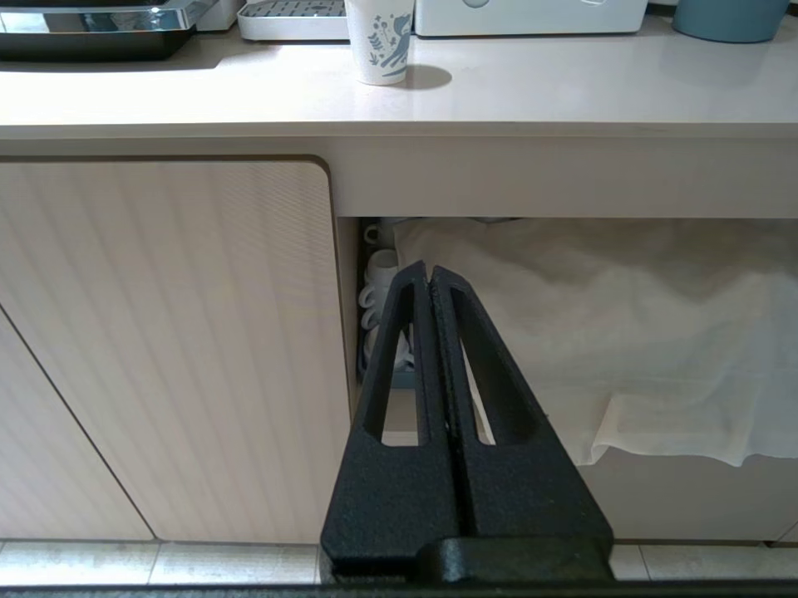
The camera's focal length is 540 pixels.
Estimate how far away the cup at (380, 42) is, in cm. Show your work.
Real span ≈ 5.7 cm
Edge pixels: (351, 42), (410, 42)
Apparent span = 410 - 351 = 59 px
Depth = focal length * real span / apparent span = 540 * 5.7 / 59 = 52.2 cm
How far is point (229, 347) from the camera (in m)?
0.671
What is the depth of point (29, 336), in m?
0.670
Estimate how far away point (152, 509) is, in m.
0.970
